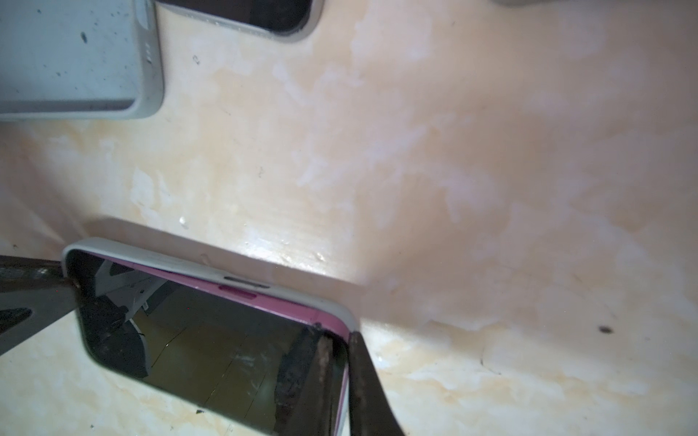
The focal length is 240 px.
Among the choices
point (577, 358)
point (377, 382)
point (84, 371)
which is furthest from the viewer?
point (84, 371)

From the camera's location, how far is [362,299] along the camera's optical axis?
10.6 centimetres

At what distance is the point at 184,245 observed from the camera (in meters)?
0.120

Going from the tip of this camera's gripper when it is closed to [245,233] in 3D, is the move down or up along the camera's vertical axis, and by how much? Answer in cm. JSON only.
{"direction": "up", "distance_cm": 3.9}

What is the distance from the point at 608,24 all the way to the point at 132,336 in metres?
0.221

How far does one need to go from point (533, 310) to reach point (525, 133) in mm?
61

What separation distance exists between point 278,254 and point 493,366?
0.327ft

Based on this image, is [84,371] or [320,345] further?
[84,371]

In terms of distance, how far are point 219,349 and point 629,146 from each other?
0.561ft

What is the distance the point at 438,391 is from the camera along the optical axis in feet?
0.351

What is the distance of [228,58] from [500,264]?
128 mm

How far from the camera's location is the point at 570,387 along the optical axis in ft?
0.309

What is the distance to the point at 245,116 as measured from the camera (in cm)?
10.0

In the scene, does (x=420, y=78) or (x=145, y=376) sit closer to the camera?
(x=420, y=78)

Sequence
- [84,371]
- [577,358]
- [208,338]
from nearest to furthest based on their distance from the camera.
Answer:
[577,358] → [208,338] → [84,371]

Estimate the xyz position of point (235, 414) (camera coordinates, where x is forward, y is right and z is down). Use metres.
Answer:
(0.124, -0.052, 0.099)

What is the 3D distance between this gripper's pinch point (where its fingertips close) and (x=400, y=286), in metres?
0.034

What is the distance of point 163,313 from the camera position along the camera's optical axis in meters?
0.117

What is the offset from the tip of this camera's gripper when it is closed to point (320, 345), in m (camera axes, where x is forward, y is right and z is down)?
(-0.010, -0.005, -0.006)

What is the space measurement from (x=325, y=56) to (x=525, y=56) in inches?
2.56

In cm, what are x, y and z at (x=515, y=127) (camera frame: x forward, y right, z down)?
(8.1, 5.8, -2.5)

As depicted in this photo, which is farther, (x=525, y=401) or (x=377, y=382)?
(x=525, y=401)

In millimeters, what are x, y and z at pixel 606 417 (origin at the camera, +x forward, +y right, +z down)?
(94, 102, 75)

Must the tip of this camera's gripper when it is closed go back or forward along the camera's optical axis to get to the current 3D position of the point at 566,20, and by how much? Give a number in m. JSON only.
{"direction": "back", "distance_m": 0.022}

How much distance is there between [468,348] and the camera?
0.100 meters

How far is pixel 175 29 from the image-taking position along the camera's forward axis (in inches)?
3.88

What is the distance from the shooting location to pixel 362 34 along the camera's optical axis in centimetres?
8.5
